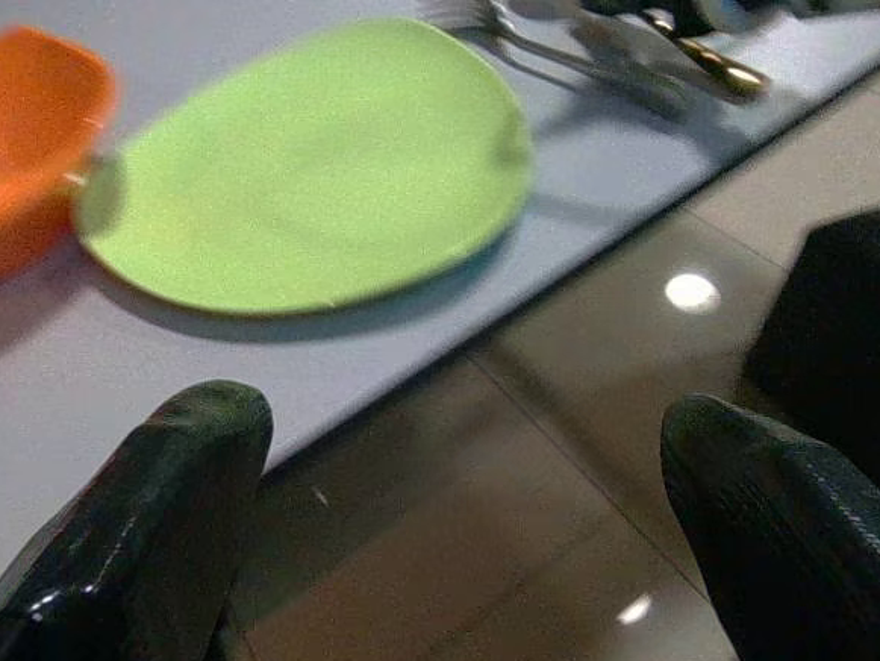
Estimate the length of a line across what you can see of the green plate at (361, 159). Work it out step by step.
Real span ≈ 20.9 cm
Endpoints: (114, 272), (510, 93)
Span in pixels = √((510 − 114)² + (272 − 93)²) = 435 px
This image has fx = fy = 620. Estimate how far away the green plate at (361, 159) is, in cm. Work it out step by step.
Distance from the camera = focal length × real span / span in pixels = 620 × 20.9 / 435 = 29.8 cm
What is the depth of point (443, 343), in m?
0.236
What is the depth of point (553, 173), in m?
0.283
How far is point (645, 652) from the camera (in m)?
0.790
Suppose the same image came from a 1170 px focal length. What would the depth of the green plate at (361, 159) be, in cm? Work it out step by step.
Distance from the camera = focal length × real span / span in pixels = 1170 × 20.9 / 435 = 56.2 cm
